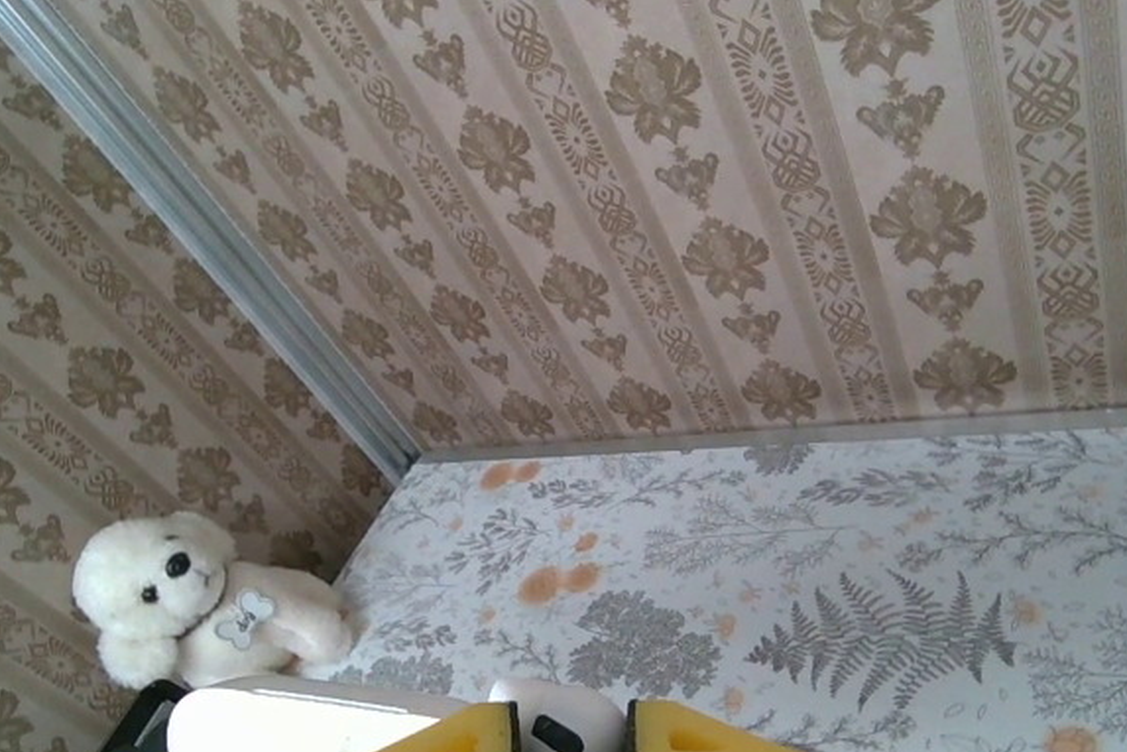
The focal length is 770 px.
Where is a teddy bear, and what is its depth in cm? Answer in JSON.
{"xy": [191, 613], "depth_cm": 64.7}
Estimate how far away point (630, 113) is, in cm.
52.2
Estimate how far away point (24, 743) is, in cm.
64.6
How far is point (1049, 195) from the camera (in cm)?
45.2
